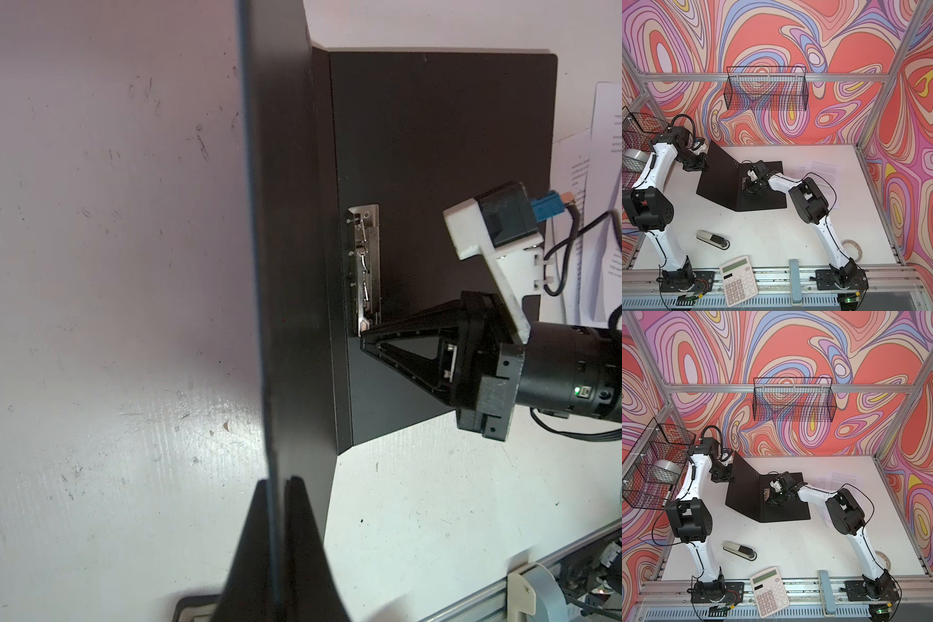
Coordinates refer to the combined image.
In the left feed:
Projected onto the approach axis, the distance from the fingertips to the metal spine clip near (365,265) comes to twenty-one centimetres.
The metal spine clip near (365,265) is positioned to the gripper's right.
